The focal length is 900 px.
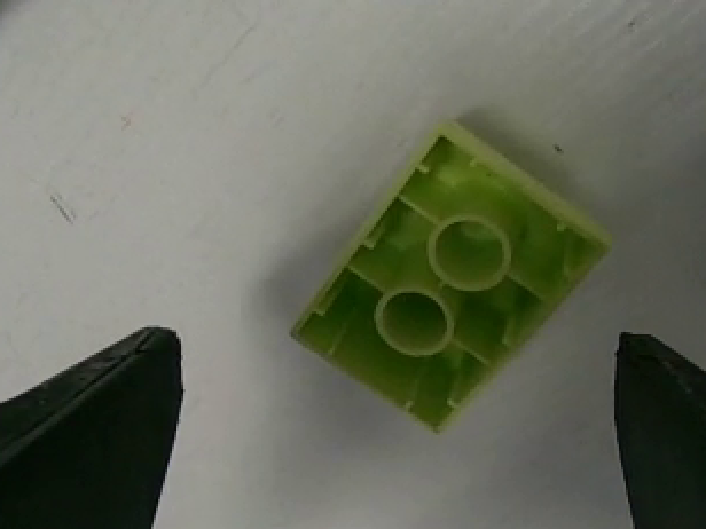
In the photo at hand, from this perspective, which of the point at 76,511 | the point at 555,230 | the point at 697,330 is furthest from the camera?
the point at 697,330

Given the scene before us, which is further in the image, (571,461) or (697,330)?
(571,461)

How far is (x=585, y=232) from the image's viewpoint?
12.9 cm

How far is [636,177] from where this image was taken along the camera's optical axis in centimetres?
14.6

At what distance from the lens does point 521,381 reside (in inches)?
6.72

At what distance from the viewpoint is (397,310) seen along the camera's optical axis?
5.87 inches

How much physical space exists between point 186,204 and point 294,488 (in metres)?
0.069

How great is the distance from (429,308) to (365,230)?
0.060 ft

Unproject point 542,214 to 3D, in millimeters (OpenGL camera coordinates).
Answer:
(29, 8, -135)

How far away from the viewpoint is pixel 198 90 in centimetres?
16.4

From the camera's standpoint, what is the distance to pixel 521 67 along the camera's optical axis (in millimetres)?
144

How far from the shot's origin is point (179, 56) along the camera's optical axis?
162 mm

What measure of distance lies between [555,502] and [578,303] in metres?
0.047

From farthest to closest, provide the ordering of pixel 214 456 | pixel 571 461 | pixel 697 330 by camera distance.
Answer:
pixel 214 456, pixel 571 461, pixel 697 330

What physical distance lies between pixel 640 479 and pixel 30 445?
0.269 ft

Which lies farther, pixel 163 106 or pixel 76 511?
pixel 163 106

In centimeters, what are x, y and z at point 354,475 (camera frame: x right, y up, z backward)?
(0.1, -4.5, -19.4)

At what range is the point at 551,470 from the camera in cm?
17.8

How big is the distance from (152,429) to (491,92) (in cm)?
7.6

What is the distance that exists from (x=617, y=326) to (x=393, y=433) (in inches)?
2.08

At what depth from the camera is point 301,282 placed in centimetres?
17.6

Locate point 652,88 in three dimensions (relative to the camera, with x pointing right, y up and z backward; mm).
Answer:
(48, 28, -139)

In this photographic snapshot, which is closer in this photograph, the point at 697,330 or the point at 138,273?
the point at 697,330
